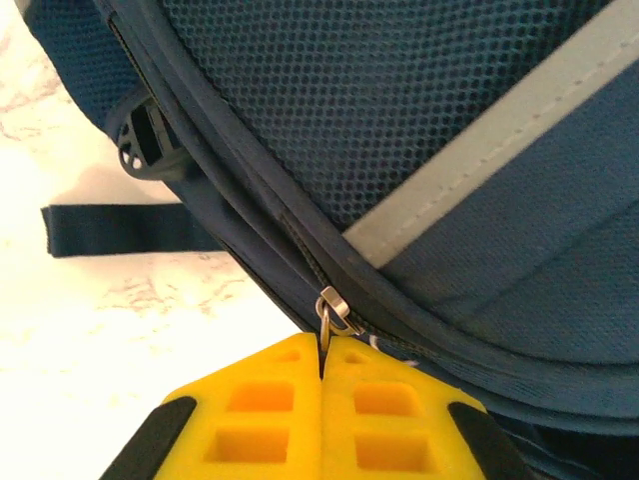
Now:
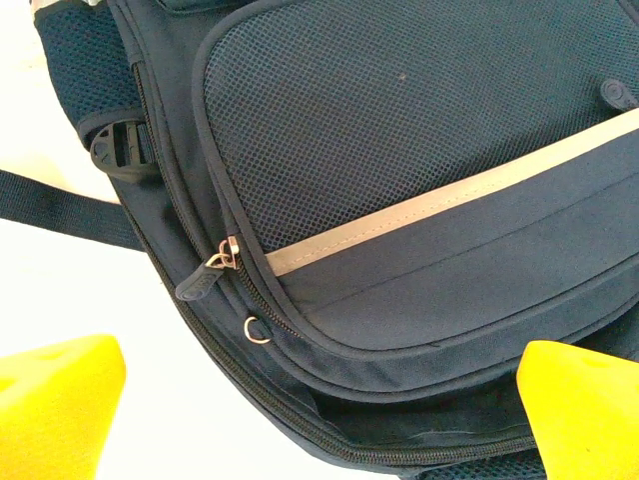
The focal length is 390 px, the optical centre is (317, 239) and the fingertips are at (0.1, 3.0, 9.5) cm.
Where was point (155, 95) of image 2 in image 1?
[139, 50]
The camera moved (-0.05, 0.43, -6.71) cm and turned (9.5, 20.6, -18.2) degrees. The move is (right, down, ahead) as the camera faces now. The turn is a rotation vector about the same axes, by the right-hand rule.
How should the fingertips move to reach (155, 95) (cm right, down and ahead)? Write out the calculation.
Match in image 1: (139, 50)
Lens distortion: small
Corrected for the turn = (139, 50) rotated by (-9.5, -20.6, 18.2) degrees = (33, 16)
Shift in x = 33 − 155 = -122 px
Pixels from centre = 33 − 317 = -284 px
Depth = (focal length × move right − pixels from centre × move ahead) ÷ shift = (390 × (-0.05) − (-284) × (-6.71)) ÷ (-122) = (-19.5 − 1905.64) ÷ (-122) = -1925.14 ÷ (-122) = 15.8 cm
Right of the camera = (x − centre x) × depth ÷ focal length = (155 − 317) × 15.8 ÷ 390 = -6.6 cm
Down from the camera = (y − centre y) × depth ÷ focal length = (95 − 239) × 15.8 ÷ 390 = -5.8 cm
Offset = (right, down, depth) − fingertips = (-6.6, -5.8, 15.8) − (0.1, 3.0, 9.5) = (-6.7, -8.8, 6.3) cm
Between the fingers? no
